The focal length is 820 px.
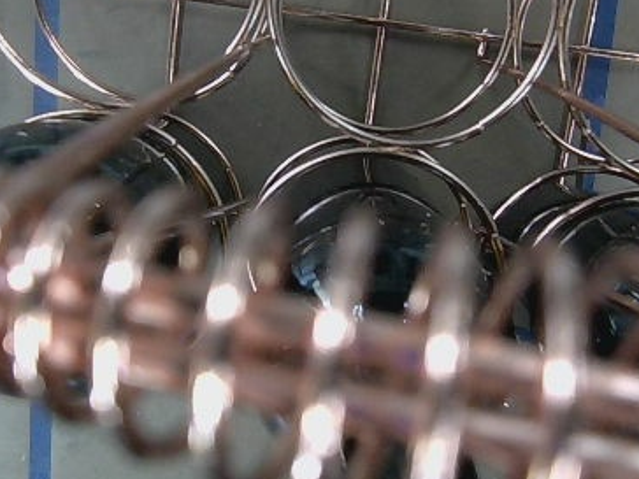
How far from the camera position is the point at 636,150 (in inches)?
14.20

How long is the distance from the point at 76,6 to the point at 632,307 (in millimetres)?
264

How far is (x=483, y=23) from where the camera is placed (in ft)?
1.145

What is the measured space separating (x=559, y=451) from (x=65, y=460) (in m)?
0.380

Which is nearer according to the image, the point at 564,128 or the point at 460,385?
the point at 460,385

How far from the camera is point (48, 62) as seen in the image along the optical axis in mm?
352

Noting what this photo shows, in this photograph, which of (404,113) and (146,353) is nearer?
(146,353)

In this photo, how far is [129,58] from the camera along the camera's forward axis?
0.351 meters

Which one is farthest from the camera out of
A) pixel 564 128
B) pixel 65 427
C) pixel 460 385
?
pixel 65 427

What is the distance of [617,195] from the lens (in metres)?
0.259

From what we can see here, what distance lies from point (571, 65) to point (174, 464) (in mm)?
256

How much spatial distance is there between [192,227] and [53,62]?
0.685 feet

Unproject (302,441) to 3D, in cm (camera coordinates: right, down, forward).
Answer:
(-0.1, 1.1, 4.3)

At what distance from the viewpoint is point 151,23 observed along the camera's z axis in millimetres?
349

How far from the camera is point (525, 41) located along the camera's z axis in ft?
1.148

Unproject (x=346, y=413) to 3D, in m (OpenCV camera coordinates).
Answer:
(0.001, 0.009, 0.044)

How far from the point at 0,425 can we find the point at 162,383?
37.3 centimetres

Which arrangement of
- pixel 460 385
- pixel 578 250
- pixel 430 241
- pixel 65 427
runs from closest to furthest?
pixel 460 385, pixel 430 241, pixel 578 250, pixel 65 427

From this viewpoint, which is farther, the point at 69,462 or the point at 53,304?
the point at 69,462

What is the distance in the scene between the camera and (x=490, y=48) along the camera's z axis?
1.148 feet

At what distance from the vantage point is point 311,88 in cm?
35.5

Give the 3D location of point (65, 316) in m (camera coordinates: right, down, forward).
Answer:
(-0.014, 0.004, 0.045)

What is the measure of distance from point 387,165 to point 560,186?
0.074 metres
